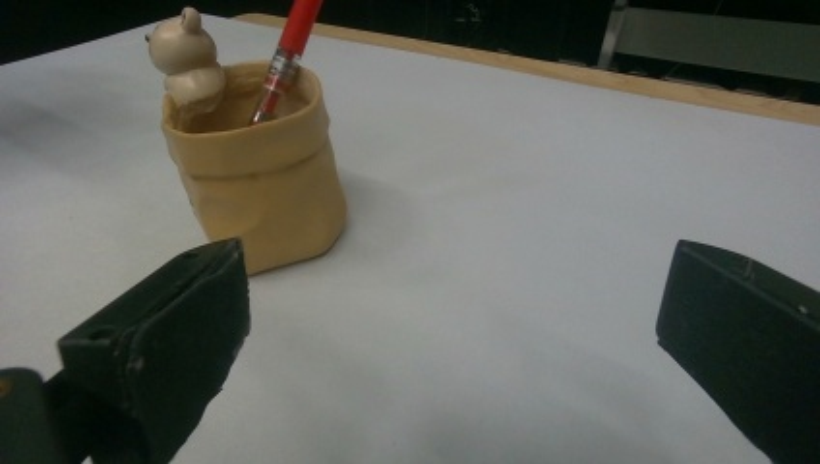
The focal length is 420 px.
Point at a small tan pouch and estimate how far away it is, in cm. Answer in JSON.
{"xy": [258, 171], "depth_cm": 16.5}
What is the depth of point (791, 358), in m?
0.063
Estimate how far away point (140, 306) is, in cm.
6.1
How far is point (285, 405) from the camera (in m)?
0.155
